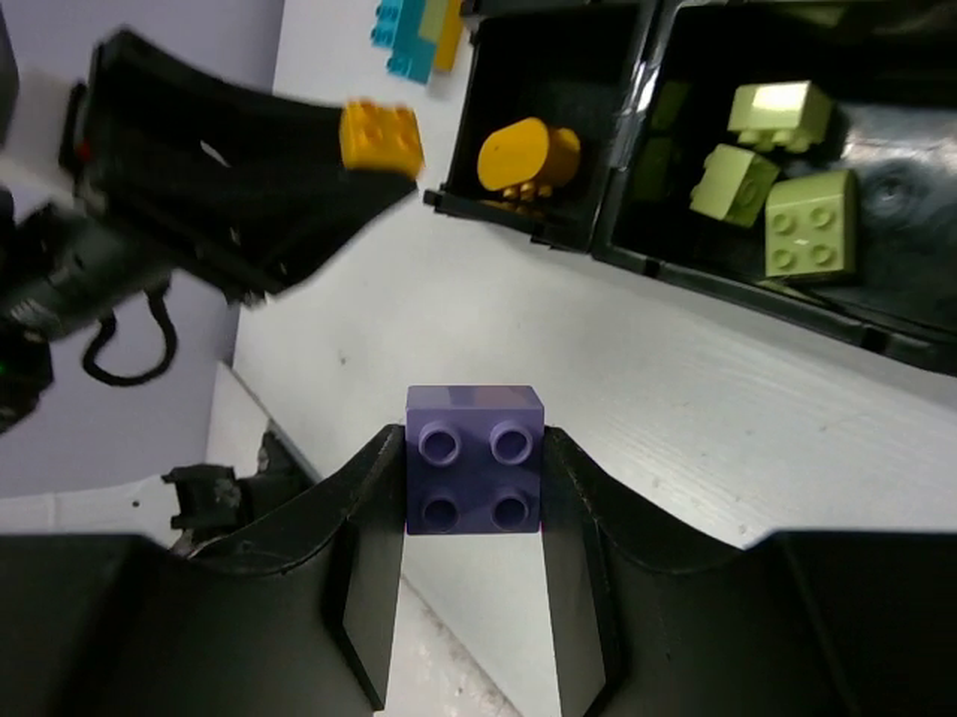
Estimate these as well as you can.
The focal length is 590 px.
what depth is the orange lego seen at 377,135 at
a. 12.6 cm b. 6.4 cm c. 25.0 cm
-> c
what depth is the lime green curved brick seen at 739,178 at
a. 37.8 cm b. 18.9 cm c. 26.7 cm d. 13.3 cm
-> c
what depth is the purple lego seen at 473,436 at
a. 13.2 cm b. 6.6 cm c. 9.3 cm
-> a
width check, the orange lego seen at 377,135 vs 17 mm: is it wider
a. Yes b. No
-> a
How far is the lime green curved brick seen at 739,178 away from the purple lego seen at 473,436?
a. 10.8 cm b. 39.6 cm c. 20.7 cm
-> c
